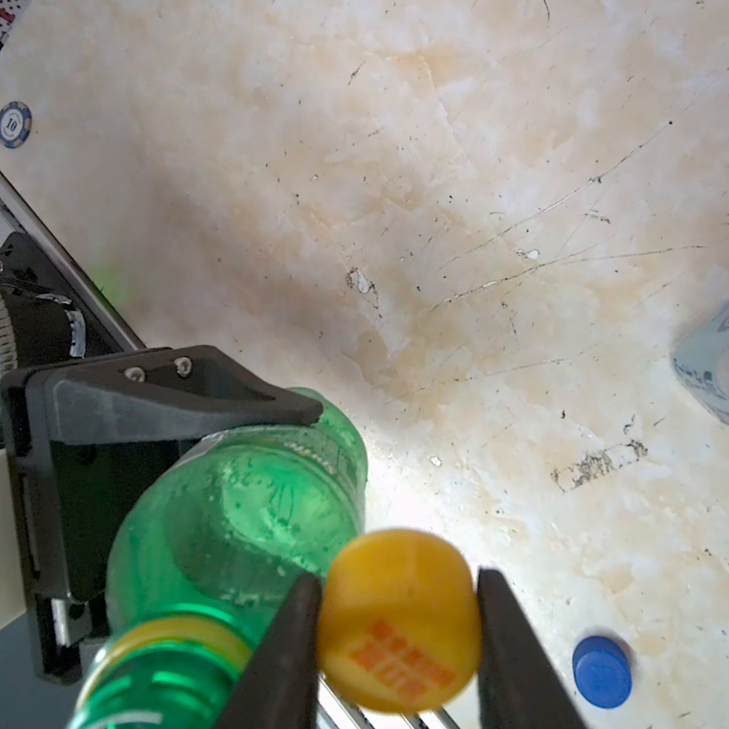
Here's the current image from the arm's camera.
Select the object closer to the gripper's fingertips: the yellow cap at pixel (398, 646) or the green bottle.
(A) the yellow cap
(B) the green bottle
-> A
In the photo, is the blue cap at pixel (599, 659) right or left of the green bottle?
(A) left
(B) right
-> B
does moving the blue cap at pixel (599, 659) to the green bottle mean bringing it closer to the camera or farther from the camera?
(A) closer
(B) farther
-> A
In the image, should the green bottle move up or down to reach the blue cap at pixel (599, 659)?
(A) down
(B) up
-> A
